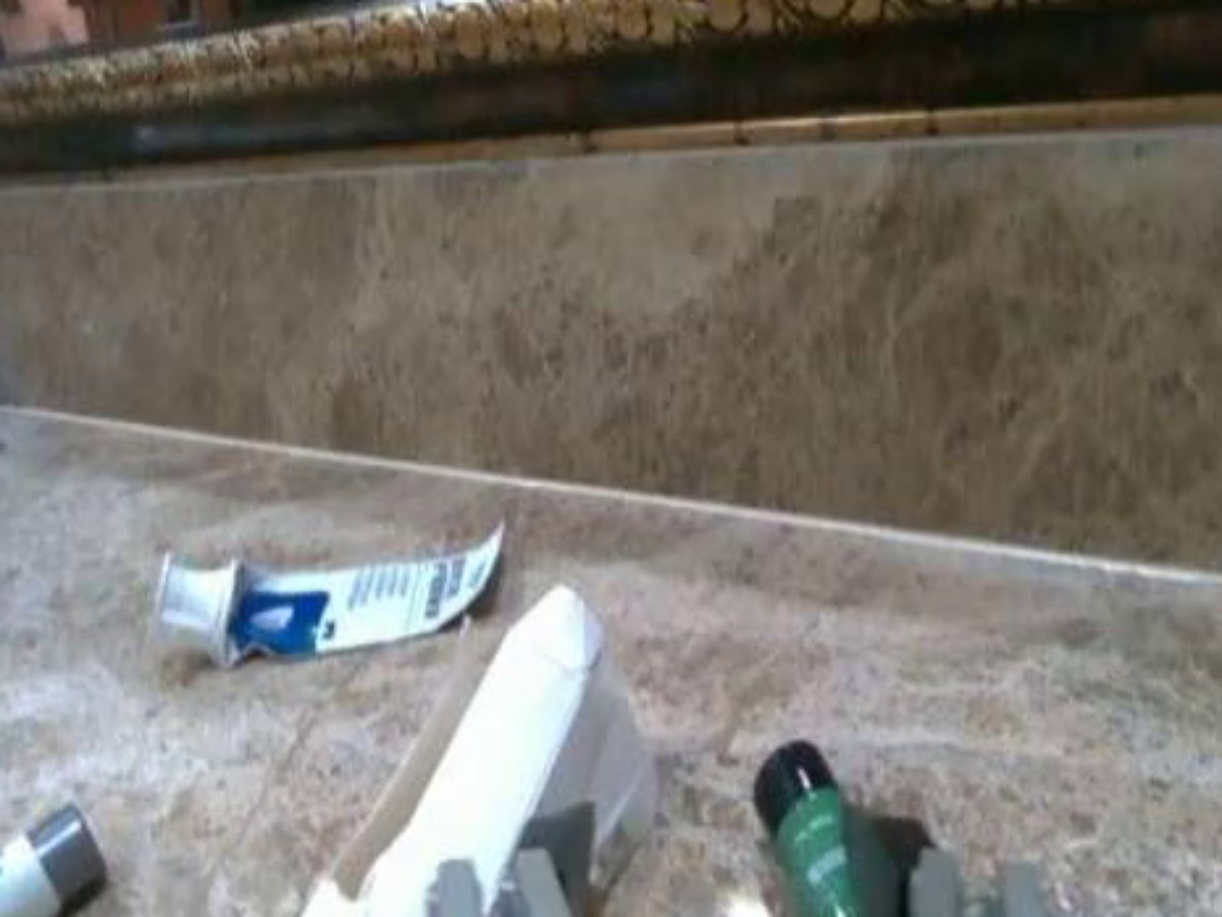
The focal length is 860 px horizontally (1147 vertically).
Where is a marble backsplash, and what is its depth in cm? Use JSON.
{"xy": [1204, 345], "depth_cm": 29.4}
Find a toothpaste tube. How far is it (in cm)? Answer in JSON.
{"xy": [235, 613], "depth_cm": 36.8}
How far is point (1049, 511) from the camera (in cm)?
33.8
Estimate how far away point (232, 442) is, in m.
0.550
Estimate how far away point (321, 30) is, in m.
0.394
